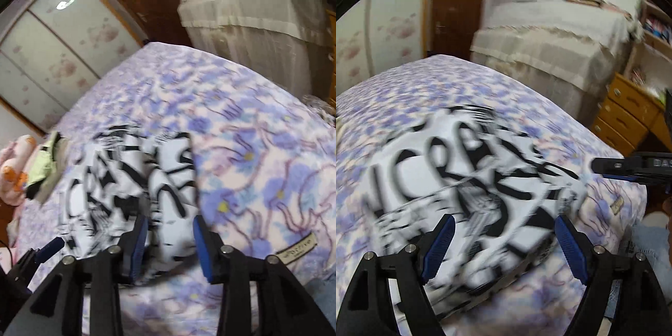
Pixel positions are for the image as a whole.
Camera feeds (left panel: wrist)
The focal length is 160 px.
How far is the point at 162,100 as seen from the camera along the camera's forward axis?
394mm

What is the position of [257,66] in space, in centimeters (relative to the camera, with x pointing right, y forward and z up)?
(57.2, 74.7, 66.3)

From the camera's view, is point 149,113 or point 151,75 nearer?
point 149,113

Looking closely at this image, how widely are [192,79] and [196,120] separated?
6.90 inches

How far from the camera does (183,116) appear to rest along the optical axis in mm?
324

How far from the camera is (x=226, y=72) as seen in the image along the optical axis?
334 mm

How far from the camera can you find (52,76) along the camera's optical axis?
4.842 feet

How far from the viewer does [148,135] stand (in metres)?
0.36

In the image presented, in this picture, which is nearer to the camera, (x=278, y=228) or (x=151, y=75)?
(x=278, y=228)

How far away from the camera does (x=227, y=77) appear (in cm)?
32.4

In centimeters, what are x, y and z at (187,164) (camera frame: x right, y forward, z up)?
(3.0, 24.4, 0.5)

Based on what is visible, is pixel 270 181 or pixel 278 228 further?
pixel 270 181

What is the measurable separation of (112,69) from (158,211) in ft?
4.99

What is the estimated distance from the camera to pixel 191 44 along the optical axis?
143.3cm

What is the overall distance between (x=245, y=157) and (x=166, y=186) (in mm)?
121

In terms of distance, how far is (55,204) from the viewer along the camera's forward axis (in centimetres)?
48.3

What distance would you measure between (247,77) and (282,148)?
215 mm

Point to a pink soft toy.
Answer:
[13,170]
